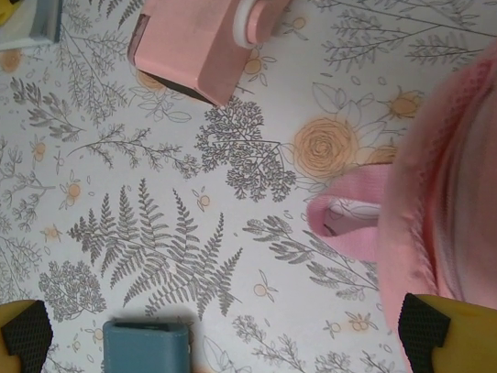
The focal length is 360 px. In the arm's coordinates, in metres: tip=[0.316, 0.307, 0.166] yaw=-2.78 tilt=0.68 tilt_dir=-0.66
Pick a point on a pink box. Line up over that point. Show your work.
Pink box: pixel (198, 40)
Where the gripper would land: (312, 258)
Gap right in the image ~ -0.051 m
Gap up in the image ~ 0.131 m
Image right, in the arm's axes = (cos(yaw), sin(yaw)) = (cos(-2.78), sin(-2.78)) = (-0.935, -0.354)
Image up, in the arm's axes = (-sin(yaw), cos(yaw)) = (0.354, -0.935)
Move = gap right * image right + gap up * image up = -0.051 * (-0.935, -0.354) + 0.131 * (0.354, -0.935) = (0.094, -0.104) m
New position = tip + move = (0.316, 0.307) + (0.094, -0.104) = (0.410, 0.203) m
Length of the move = sqrt(0.094**2 + (-0.104)**2) = 0.140 m
Lined up before the move (within 0.02 m)? 0.140 >= 0.02, so no
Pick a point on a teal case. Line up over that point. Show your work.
Teal case: pixel (145, 357)
Where the gripper would land: (312, 258)
Gap right in the image ~ -0.120 m
Gap up in the image ~ -0.071 m
Image right, in the arm's axes = (cos(yaw), sin(yaw)) = (cos(-2.78), sin(-2.78)) = (-0.935, -0.354)
Image up, in the arm's axes = (-sin(yaw), cos(yaw)) = (0.354, -0.935)
Move = gap right * image right + gap up * image up = -0.120 * (-0.935, -0.354) + (-0.071) * (0.354, -0.935) = (0.087, 0.109) m
New position = tip + move = (0.316, 0.307) + (0.087, 0.109) = (0.403, 0.416) m
Length of the move = sqrt(0.087**2 + 0.109**2) = 0.139 m
Lined up before the move (within 0.02 m)? 0.139 >= 0.02, so no
